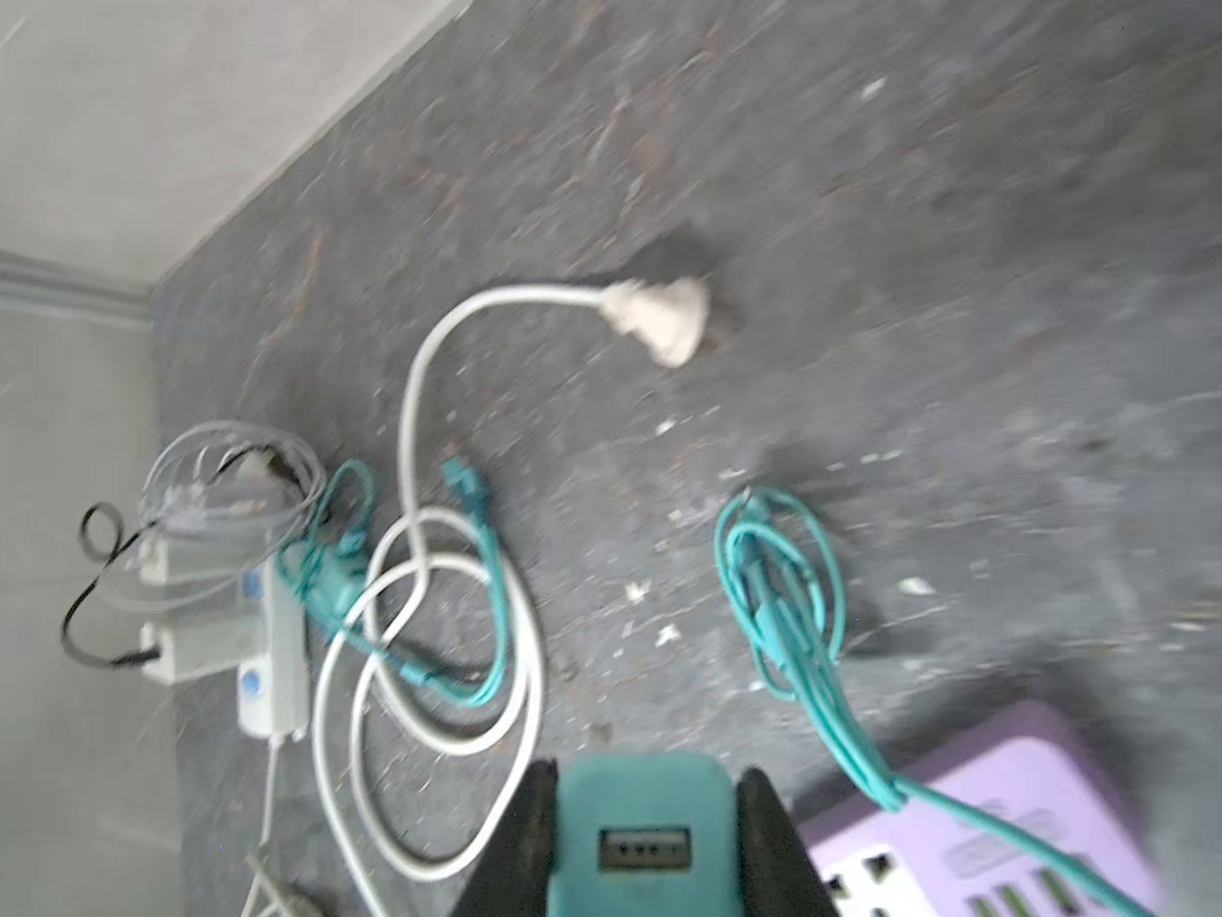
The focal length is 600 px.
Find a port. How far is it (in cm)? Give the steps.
Position in the image: (632, 849)
Edge pixels: (598, 850), (690, 849)
Size in pixels = sqrt((690 - 598)^2 + (850 - 849)^2) = 92 px
Actual size: about 1.2 cm
Distance = focal length * actual size / size in pixels = 600 * 1.2 / 92 = 7.8 cm
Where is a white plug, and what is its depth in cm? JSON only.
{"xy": [663, 314], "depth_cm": 23.7}
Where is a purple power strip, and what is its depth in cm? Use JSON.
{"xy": [953, 909], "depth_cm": 18.5}
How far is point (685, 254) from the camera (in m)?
0.275
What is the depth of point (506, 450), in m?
0.339
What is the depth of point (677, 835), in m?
0.079
